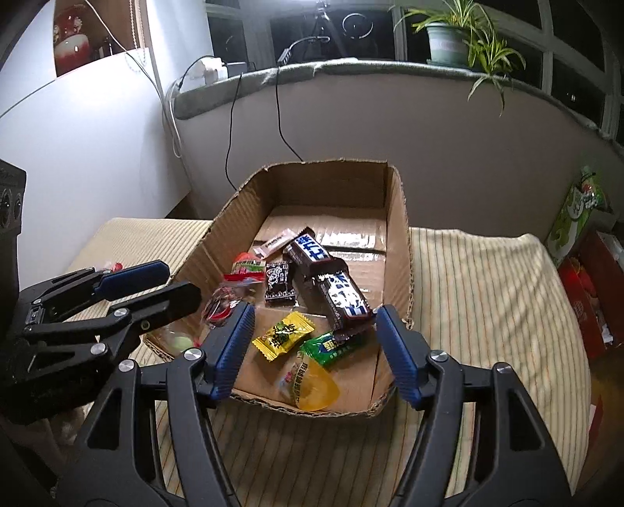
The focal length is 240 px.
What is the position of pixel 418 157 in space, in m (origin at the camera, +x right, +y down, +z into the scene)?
(0.239, -0.201, 0.484)

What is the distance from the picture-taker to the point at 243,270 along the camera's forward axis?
22.4cm

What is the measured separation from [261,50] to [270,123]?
870 millimetres

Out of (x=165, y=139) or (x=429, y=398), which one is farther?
(x=165, y=139)

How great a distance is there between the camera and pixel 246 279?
0.671 feet

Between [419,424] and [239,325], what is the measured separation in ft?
0.467

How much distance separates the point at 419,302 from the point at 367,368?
0.080m

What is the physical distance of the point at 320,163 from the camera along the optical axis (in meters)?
0.285

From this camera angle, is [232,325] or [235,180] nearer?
[232,325]

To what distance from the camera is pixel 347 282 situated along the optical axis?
19.4 cm

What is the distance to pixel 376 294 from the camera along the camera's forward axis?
207mm

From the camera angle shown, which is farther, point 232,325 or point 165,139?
point 165,139

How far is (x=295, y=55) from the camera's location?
0.453 m

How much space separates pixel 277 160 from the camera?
1.871ft

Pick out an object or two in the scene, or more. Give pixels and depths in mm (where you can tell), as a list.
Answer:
- yellow pouch (312, 384)
- box (398, 218)
- yellow sweet (283, 335): 173 mm

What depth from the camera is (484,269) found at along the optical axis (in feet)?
0.680

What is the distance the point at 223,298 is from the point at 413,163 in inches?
19.51

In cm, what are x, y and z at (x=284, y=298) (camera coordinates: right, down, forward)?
(-2.6, 4.7, 21.1)
